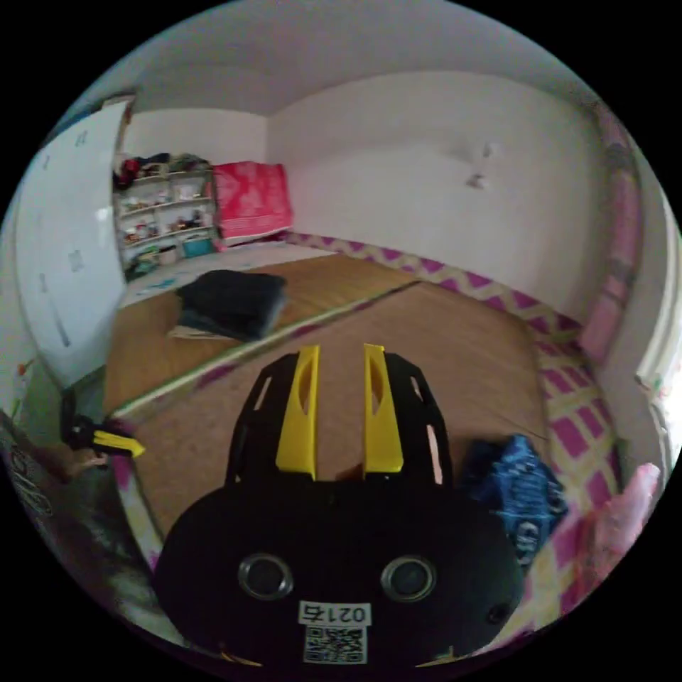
Pick the farther one: point (435, 198) or point (197, 305). Reply in plain English. Point (435, 198) lies farther out.
From this vantage point, how far off is point (352, 199)? Reply in plain English. Close to 6.8 feet.
Compute the depth of point (344, 239) in camera coordinates. Reply in plain English. Estimated at 7.8 feet.
